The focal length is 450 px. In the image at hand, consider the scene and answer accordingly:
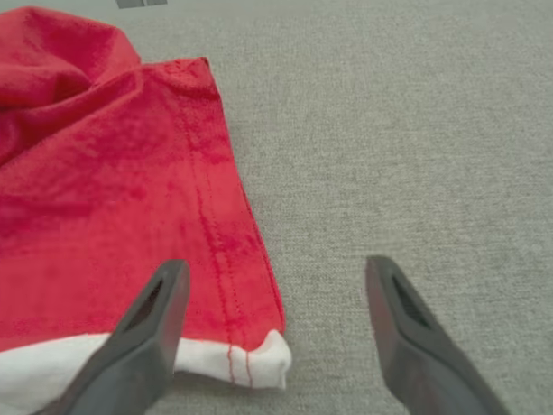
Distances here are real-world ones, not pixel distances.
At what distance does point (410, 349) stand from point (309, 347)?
0.062 m

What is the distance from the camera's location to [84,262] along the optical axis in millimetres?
162

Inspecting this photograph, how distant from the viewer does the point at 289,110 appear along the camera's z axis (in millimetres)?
227

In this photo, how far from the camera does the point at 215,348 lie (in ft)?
0.399

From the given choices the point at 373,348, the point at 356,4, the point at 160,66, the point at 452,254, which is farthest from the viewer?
the point at 356,4

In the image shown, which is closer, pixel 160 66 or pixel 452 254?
pixel 452 254

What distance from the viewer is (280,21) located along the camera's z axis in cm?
31.3

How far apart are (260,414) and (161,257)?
65 millimetres

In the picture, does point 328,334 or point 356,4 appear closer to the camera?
point 328,334

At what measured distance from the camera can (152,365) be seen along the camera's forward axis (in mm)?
79

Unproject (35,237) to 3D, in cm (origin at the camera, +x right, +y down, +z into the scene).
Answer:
(-9.4, 1.2, 17.0)

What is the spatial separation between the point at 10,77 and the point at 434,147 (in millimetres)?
174

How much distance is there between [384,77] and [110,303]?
18.0 centimetres

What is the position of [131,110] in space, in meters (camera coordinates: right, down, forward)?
(-0.059, -0.039, 0.183)

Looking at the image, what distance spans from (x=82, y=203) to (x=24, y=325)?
0.052 m

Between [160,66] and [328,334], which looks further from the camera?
[160,66]

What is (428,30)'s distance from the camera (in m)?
0.285

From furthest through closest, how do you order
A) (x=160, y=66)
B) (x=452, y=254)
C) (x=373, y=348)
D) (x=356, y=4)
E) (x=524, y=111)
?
1. (x=356, y=4)
2. (x=524, y=111)
3. (x=160, y=66)
4. (x=452, y=254)
5. (x=373, y=348)

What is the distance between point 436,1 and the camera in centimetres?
32.4

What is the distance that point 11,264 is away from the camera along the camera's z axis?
0.164m

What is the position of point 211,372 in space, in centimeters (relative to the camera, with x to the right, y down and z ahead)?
(-1.8, 4.5, 12.0)

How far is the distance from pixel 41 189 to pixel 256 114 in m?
0.106

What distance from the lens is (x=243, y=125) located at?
22.0 centimetres
